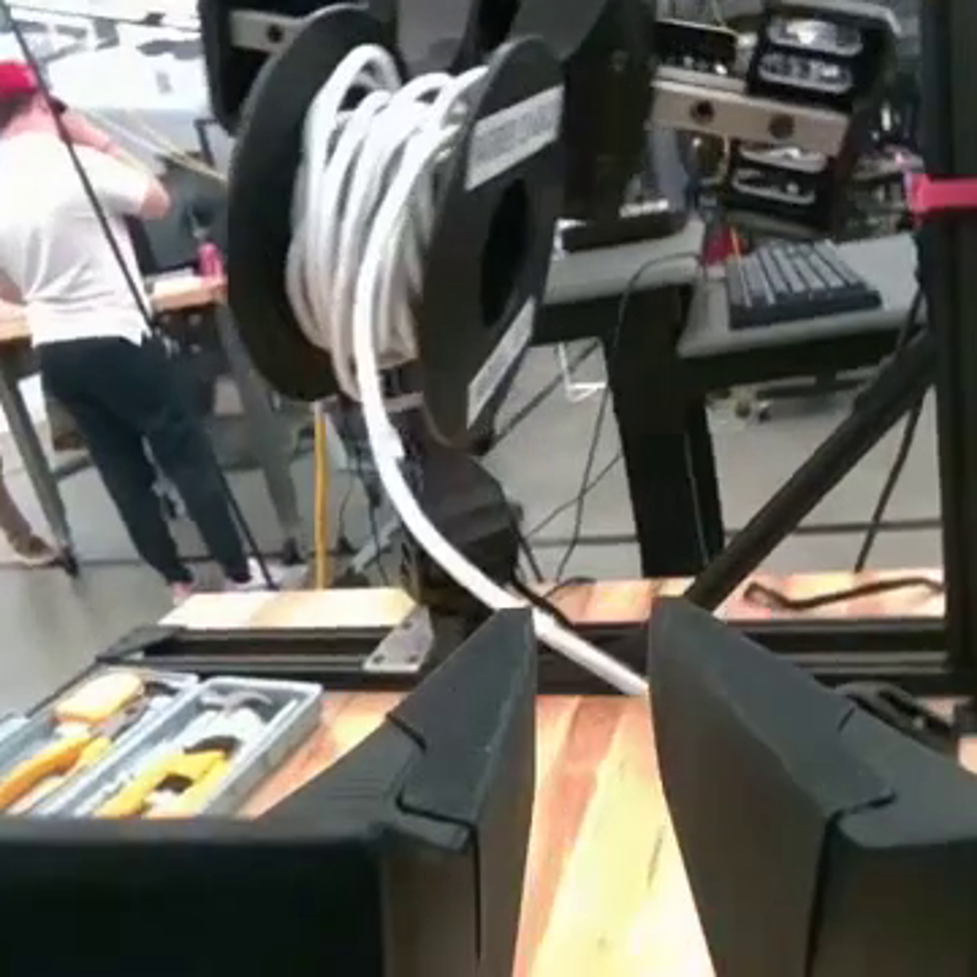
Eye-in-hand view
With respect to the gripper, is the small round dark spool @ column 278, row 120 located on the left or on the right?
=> left
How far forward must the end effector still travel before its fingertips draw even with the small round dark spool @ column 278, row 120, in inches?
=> 2 in
